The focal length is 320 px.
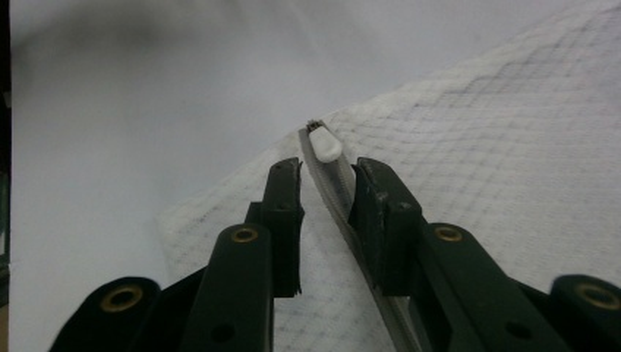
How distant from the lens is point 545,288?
0.349 ft

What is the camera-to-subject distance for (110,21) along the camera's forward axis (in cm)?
22.6

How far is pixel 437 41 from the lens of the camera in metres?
0.160

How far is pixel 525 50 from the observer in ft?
0.475

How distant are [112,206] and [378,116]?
0.460 ft

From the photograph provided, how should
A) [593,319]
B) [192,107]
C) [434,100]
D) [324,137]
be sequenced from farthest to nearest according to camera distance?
[192,107], [434,100], [324,137], [593,319]

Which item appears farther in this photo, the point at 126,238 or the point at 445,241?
the point at 126,238

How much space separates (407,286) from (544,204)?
0.076 metres

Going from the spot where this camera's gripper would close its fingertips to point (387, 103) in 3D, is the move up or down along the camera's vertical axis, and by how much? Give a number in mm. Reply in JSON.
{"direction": "up", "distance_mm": 41}

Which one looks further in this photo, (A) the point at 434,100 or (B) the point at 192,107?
(B) the point at 192,107

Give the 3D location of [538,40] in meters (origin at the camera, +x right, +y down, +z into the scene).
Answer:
(0.105, -0.062, 0.145)

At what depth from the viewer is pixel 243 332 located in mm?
48

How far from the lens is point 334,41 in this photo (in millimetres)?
176

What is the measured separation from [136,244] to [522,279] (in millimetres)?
160

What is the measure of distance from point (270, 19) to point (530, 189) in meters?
0.165

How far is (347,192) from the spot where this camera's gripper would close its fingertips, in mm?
8

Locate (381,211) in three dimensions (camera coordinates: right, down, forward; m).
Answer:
(0.017, 0.009, 0.076)

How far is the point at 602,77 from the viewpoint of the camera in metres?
0.131

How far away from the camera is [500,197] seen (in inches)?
4.79

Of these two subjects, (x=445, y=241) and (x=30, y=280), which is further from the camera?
(x=30, y=280)

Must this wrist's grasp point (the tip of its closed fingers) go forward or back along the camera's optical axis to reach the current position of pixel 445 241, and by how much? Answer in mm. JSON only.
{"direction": "back", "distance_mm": 44}

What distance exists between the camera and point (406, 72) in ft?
0.514

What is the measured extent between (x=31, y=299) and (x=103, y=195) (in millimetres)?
56

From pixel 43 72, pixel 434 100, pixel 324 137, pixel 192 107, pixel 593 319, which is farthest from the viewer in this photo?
pixel 43 72

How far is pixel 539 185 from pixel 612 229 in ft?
0.083

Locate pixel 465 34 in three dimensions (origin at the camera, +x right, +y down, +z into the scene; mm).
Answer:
(78, -71, 158)

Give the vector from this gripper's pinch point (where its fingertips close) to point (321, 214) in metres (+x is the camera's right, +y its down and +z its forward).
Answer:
(-0.004, 0.009, 0.011)
